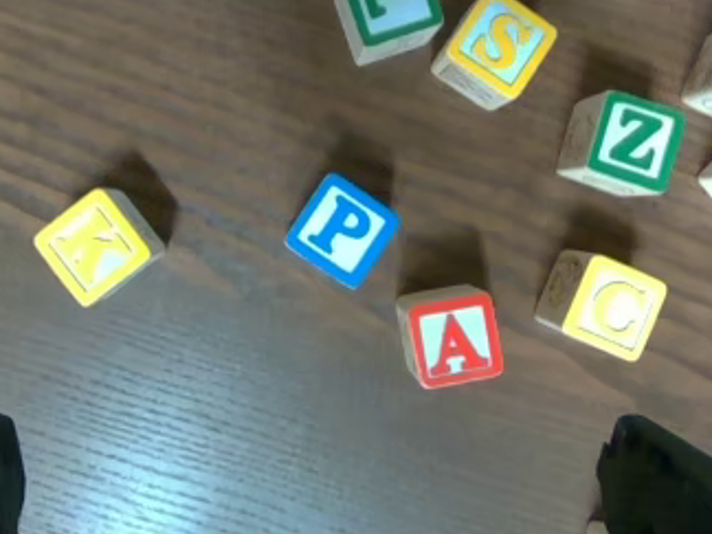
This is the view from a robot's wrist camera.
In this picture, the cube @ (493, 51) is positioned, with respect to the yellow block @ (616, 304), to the left.
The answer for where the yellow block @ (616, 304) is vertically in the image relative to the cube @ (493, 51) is down.
